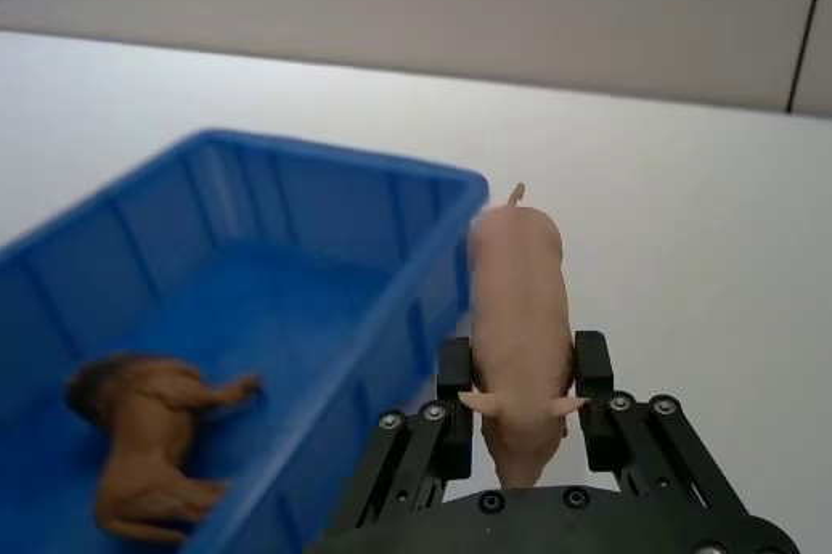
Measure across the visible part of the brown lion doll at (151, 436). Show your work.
Physical span ≈ 6.6 cm
Endpoints: (126, 539), (170, 359)
Apparent span = √((170 - 126)² + (539 - 359)²) = 185 px
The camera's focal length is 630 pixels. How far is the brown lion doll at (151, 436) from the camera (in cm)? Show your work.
Distance from the camera = focal length · physical span / apparent span = 630 · 6.6 / 185 = 22.5 cm
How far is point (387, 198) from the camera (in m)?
0.330
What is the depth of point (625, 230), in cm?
39.2
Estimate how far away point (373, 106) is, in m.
0.543
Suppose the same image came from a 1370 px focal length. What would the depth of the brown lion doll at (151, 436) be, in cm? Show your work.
Distance from the camera = focal length · physical span / apparent span = 1370 · 6.6 / 185 = 48.9 cm
